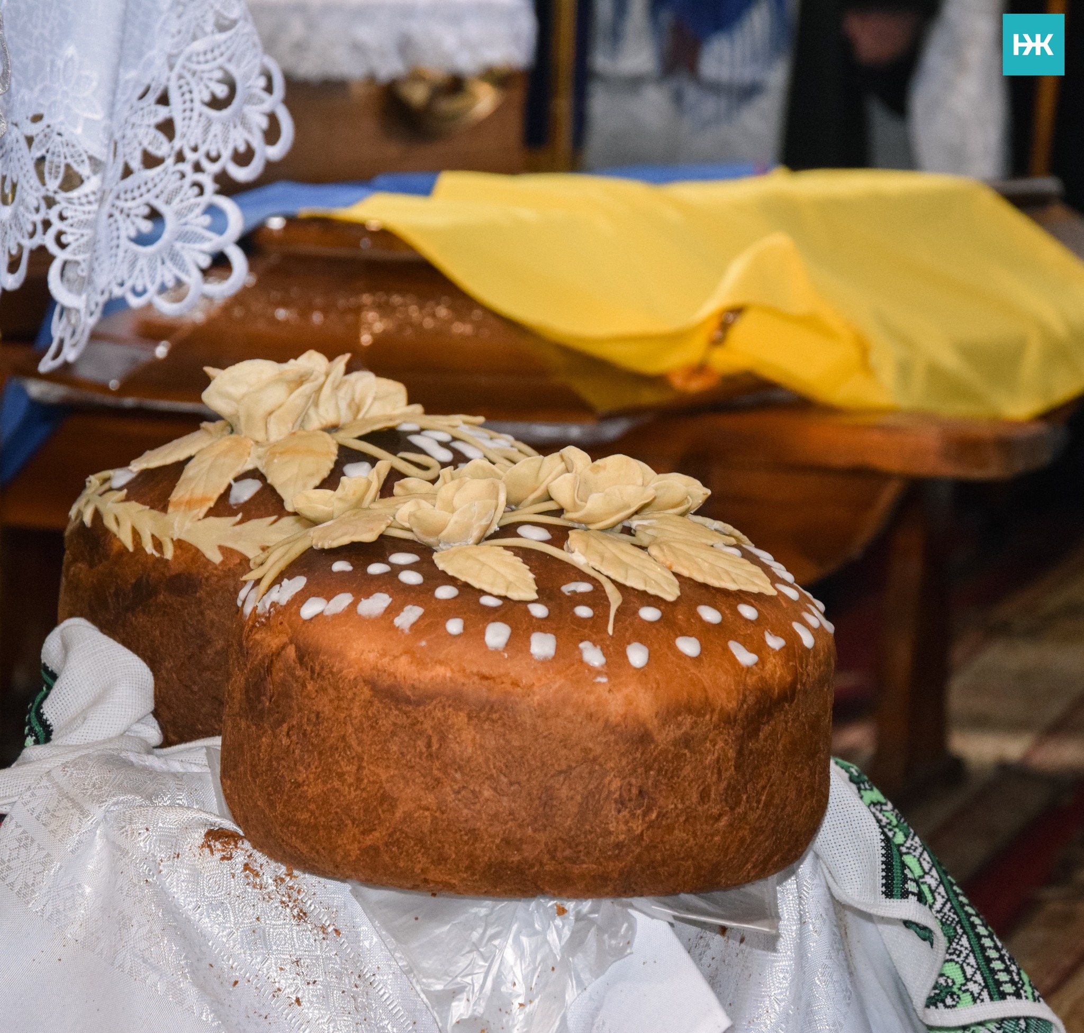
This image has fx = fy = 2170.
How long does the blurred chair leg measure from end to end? Roughly 13.7 in.
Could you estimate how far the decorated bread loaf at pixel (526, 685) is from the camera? Roughly 36.3 in.
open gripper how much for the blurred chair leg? Roughly 2.9 in.
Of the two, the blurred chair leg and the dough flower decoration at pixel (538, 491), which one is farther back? The blurred chair leg.
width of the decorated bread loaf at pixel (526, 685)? Roughly 10.3 in.
